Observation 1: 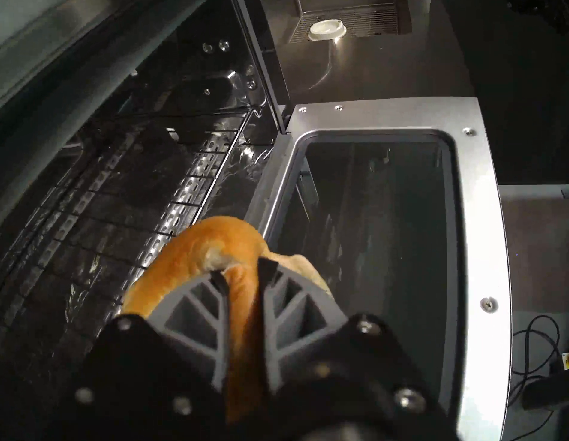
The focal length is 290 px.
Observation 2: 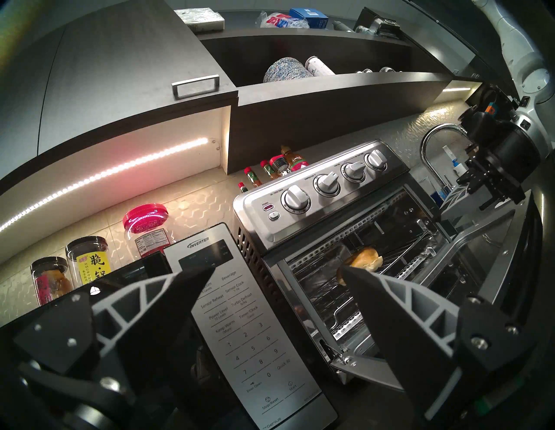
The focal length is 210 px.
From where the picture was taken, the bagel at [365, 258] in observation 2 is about 15.3 inches away.
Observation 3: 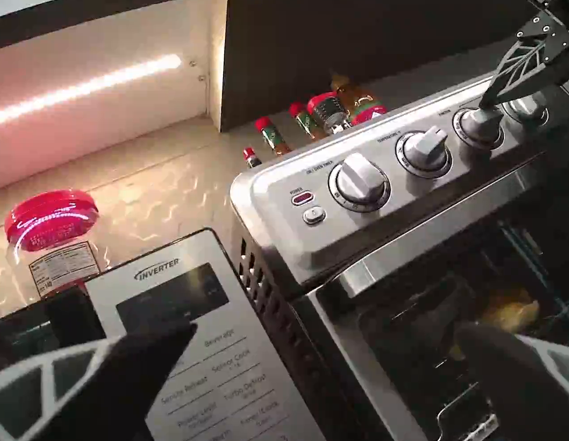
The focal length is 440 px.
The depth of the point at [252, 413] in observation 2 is 7.8 inches.
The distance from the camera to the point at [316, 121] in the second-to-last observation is 30.9 inches.
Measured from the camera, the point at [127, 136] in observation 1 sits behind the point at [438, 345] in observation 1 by 7.7 inches.
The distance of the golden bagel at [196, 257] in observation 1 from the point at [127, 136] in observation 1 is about 13.2 inches.
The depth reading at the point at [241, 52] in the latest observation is 24.7 inches.
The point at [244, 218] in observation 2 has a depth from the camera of 13.0 inches.
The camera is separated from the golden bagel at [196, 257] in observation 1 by 4.5 inches.
